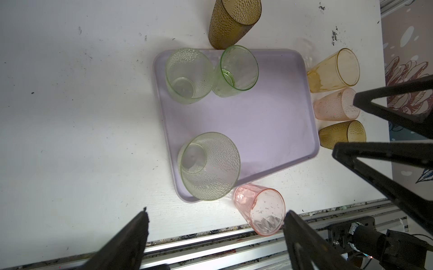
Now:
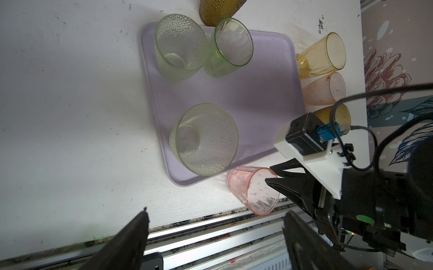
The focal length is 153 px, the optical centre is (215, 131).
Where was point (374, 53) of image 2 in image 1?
[397, 61]
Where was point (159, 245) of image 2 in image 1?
[167, 257]
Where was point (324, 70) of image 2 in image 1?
[335, 87]
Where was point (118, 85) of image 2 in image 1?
[134, 109]
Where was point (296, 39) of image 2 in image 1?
[306, 53]
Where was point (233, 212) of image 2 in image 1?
[239, 227]
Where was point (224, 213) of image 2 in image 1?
[230, 228]
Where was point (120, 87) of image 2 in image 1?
[136, 111]
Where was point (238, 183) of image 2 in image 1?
[243, 201]
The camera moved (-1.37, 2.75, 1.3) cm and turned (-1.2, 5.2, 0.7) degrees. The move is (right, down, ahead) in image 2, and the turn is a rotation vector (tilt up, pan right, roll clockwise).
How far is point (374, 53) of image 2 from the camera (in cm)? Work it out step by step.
Match in image 1: (397, 61)
Lens distortion: small, but non-square pixels can throw off triangulation
Depth by eye ≈ 63.2 cm
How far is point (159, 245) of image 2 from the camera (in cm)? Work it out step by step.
Match in image 1: (167, 257)
Lens distortion: small, but non-square pixels can throw off triangulation
Depth by eye ≈ 25.8 cm
